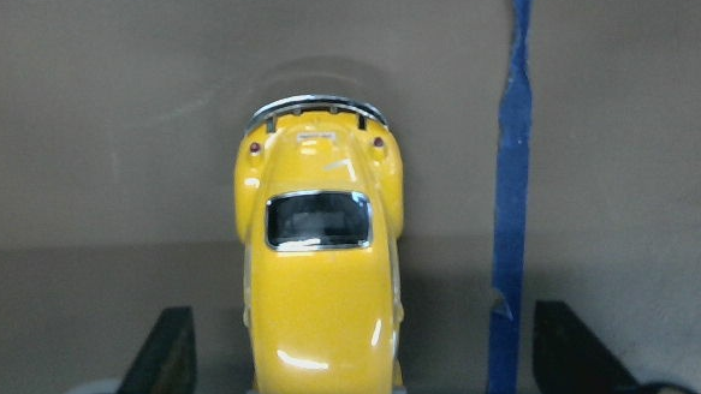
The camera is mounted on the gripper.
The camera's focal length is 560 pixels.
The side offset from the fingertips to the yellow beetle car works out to 1.1 cm left.
